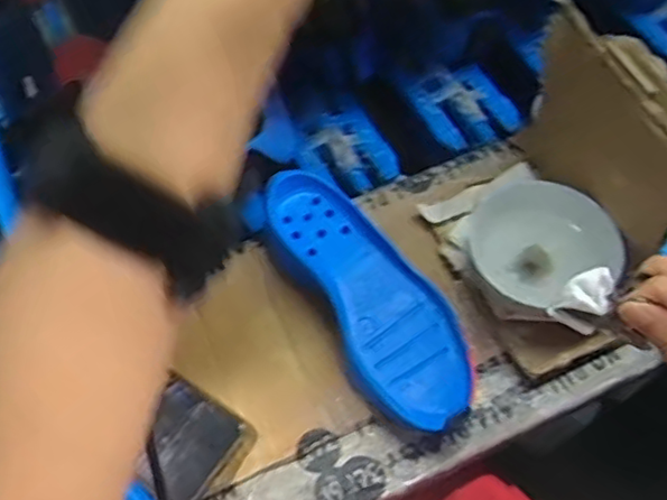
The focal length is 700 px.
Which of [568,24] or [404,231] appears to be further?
[404,231]

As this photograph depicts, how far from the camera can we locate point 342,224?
1.864ft

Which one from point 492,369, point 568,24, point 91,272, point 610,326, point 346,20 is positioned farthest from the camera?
point 346,20

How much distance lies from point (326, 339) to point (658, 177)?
0.857ft

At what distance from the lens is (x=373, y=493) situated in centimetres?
49.7

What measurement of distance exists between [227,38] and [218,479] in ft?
1.216

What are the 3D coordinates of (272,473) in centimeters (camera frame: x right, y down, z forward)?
(-4.4, 16.1, 50.1)

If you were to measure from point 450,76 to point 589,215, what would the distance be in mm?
260

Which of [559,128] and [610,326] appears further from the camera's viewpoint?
[559,128]

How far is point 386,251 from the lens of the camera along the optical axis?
54.9cm

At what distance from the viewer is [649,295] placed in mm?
368

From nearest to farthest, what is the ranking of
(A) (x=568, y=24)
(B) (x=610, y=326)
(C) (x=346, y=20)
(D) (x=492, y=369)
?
1. (B) (x=610, y=326)
2. (A) (x=568, y=24)
3. (D) (x=492, y=369)
4. (C) (x=346, y=20)

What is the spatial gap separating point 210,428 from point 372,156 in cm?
31.7

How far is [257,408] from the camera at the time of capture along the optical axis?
518 mm

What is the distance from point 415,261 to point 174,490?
262mm

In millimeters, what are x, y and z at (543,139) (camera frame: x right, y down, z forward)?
(178, -94, 599)

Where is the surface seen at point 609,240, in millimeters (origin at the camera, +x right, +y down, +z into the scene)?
(206, -7, 528)

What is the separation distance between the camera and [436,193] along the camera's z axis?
1.993 ft

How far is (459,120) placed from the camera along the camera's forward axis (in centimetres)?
70.3

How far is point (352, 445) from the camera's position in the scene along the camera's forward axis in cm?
51.4

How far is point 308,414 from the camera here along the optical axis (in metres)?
0.519

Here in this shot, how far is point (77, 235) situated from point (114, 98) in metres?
0.041

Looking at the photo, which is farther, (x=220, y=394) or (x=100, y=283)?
(x=220, y=394)
